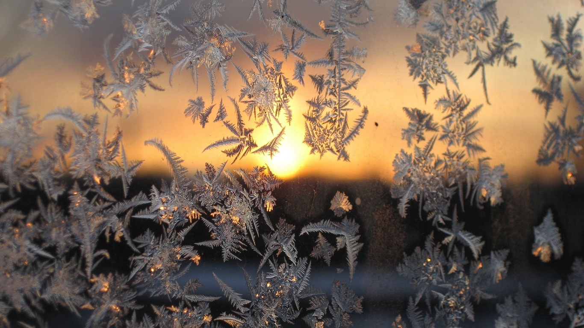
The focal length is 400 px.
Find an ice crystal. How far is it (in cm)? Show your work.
Location: (547, 240)
Opposite edges: (547, 210), (547, 261)
Apparent span = 261 - 210 = 51 px
True span ≈ 1.0 cm
Distance from the camera = focal length × true span / apparent span = 400 × 1.0 / 51 = 7.8 cm
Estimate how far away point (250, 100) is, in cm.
8.4
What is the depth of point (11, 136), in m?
0.09
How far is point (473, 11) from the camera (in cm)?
7.9
